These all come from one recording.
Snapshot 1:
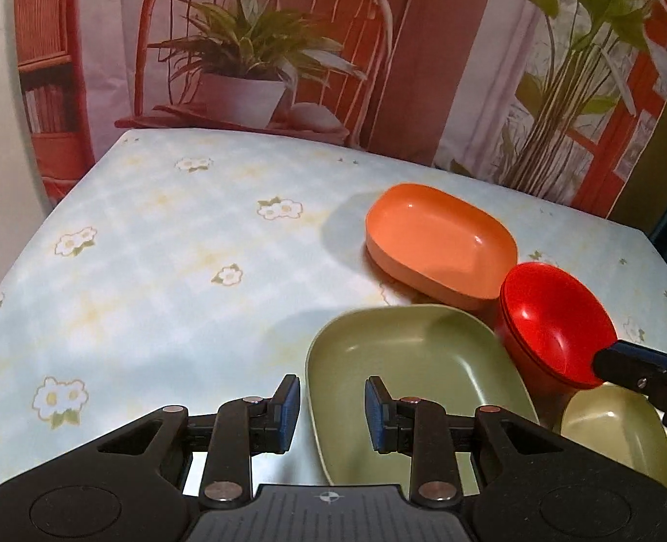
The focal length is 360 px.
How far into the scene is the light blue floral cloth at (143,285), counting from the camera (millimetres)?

~267 mm

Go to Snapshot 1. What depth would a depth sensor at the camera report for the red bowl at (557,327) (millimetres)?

~286 mm

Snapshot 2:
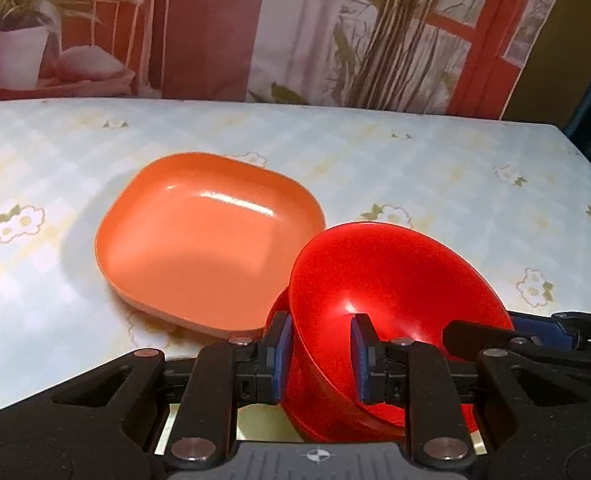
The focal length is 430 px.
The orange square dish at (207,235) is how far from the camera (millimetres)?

~316 mm

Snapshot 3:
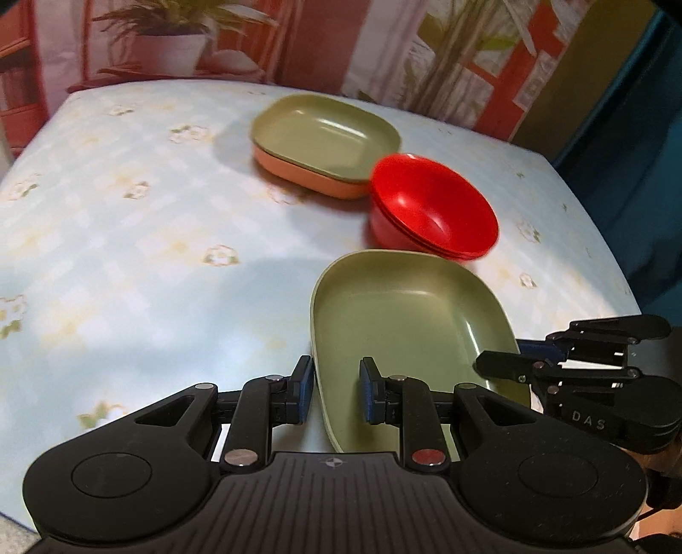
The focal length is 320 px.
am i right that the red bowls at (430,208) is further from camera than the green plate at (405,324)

yes

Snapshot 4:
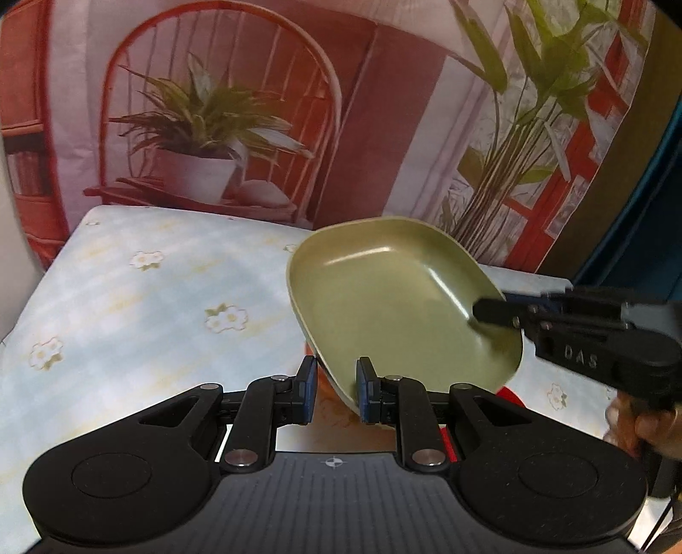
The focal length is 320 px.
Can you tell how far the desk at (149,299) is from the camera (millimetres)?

~311 mm

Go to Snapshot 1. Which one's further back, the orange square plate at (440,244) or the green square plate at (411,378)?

the orange square plate

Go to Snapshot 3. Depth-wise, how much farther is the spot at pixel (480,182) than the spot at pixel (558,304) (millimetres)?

~87 mm

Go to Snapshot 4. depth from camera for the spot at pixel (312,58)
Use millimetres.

~362 mm

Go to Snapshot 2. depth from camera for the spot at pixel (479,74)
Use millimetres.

~547 mm

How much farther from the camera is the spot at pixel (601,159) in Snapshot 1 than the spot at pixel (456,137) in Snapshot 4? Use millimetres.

71 mm

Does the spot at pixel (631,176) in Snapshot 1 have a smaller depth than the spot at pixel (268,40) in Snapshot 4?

no

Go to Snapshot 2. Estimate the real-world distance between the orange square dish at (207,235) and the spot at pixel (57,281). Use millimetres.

~119 mm

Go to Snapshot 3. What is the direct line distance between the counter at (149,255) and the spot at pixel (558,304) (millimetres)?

~423 mm

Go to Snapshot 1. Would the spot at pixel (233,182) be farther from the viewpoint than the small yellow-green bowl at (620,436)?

yes

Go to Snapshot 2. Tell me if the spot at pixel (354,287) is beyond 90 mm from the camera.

yes

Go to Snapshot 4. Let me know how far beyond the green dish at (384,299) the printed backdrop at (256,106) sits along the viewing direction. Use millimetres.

~204 mm

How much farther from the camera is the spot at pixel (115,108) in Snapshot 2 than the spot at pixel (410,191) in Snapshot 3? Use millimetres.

136 mm

